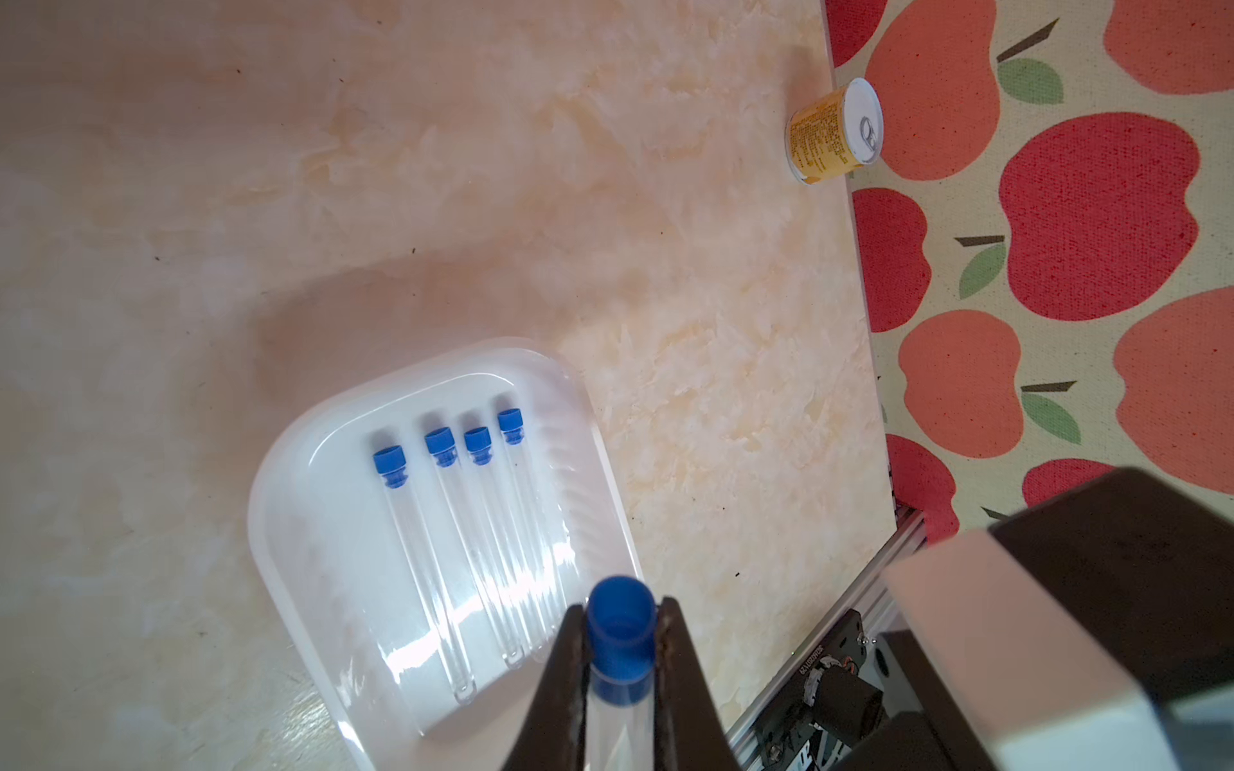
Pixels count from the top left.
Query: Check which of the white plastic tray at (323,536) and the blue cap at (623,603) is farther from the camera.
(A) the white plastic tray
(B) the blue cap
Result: A
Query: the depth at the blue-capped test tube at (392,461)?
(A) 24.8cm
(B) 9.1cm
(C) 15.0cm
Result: A
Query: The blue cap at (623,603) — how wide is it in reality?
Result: 1.2cm
